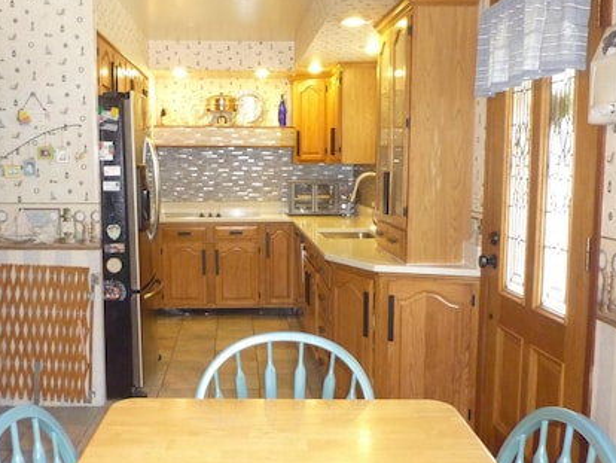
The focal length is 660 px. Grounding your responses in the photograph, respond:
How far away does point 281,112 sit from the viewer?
630 centimetres

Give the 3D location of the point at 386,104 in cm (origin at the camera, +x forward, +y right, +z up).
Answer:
(380, 43, 71)

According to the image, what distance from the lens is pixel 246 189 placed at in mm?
6478

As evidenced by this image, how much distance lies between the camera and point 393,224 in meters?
3.61

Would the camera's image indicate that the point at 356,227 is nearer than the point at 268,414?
No

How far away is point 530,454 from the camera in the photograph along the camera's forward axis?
104 inches

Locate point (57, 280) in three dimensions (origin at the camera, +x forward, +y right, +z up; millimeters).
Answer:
(3563, -1385, -271)

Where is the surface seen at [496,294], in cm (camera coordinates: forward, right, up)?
(301, 83, -28)

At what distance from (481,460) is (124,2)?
3.96 m

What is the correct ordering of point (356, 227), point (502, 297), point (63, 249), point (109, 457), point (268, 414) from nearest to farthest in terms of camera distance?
point (109, 457)
point (268, 414)
point (502, 297)
point (63, 249)
point (356, 227)

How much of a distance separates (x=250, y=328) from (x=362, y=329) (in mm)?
2368

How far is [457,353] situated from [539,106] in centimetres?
124

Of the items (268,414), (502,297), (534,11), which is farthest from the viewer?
(502,297)

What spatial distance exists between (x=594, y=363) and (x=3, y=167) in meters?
3.01

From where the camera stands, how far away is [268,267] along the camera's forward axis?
5901mm

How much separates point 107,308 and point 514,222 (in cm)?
219

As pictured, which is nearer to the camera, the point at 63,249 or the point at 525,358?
the point at 525,358

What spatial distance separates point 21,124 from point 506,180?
2.50 m

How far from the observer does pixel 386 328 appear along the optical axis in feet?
10.5

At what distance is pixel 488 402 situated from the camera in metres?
3.09

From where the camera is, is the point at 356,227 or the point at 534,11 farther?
the point at 356,227

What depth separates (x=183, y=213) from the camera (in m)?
6.36

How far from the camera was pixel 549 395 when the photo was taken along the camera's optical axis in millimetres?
2508
